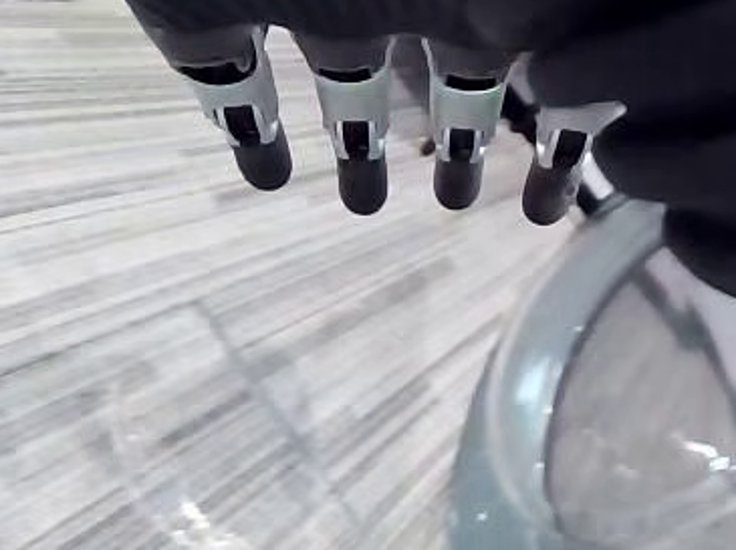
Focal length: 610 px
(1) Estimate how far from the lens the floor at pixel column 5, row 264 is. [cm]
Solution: 55.6
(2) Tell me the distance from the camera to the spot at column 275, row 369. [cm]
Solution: 61.9
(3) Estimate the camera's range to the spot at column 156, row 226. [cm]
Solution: 64.3
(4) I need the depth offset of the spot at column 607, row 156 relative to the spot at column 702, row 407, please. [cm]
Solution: -13.1
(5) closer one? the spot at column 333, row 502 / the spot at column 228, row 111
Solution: spot at column 228, row 111
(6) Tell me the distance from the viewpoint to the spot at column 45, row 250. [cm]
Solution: 57.9
